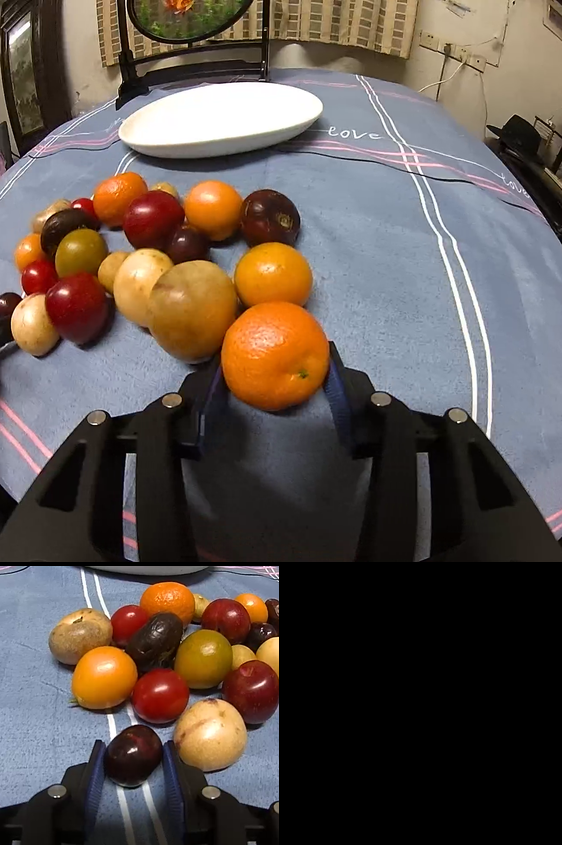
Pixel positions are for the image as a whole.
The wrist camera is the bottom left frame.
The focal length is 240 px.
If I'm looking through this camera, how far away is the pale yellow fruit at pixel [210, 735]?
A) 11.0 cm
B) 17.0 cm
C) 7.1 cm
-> A) 11.0 cm
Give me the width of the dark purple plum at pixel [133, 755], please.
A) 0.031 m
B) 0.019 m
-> A) 0.031 m
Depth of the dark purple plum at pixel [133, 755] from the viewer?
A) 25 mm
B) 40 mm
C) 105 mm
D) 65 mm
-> C) 105 mm
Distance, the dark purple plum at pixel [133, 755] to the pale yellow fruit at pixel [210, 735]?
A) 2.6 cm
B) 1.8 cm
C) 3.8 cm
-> C) 3.8 cm
